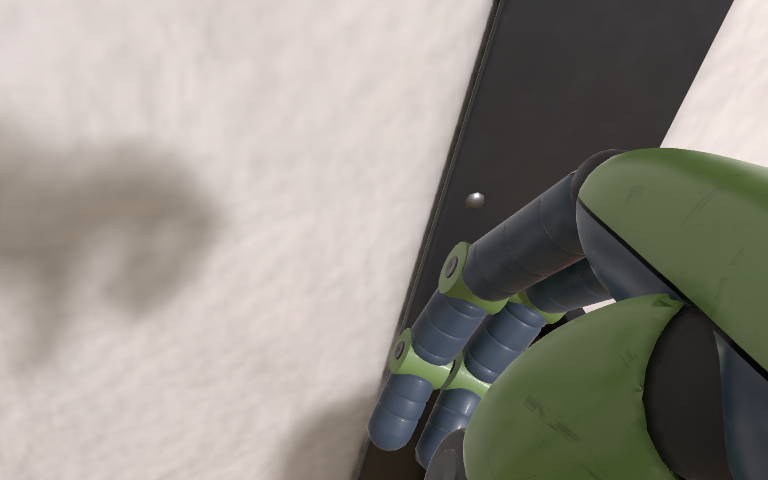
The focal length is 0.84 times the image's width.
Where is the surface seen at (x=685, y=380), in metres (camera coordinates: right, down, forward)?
(0.034, 0.016, 0.073)

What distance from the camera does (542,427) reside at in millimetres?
87

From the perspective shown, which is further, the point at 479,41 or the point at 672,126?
the point at 672,126

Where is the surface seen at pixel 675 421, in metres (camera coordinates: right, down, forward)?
(0.033, 0.021, 0.074)

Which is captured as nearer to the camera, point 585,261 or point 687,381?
point 687,381

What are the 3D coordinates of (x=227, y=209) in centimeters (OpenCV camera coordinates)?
(-9.6, -1.9, 39.6)

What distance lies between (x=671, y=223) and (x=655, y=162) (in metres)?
0.020

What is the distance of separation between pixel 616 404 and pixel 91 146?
0.341 meters

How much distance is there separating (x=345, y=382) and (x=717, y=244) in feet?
1.504

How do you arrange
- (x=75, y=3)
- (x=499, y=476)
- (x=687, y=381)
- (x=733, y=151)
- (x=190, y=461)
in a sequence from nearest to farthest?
1. (x=687, y=381)
2. (x=499, y=476)
3. (x=75, y=3)
4. (x=733, y=151)
5. (x=190, y=461)

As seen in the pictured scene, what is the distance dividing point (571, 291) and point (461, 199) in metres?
0.254

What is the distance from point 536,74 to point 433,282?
159 mm

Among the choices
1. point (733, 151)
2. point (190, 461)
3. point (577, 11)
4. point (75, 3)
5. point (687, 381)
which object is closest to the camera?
point (687, 381)

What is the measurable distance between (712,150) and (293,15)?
0.306m

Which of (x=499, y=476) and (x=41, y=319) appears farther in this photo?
(x=41, y=319)

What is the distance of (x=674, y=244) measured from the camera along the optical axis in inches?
3.35

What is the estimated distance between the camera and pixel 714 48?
0.402 m

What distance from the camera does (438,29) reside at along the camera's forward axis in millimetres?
356

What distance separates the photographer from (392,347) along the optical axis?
504 mm

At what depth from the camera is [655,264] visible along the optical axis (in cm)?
8.7

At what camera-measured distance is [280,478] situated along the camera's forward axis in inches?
22.69

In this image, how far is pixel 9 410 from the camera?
45.7 centimetres

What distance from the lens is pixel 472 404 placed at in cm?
19.5
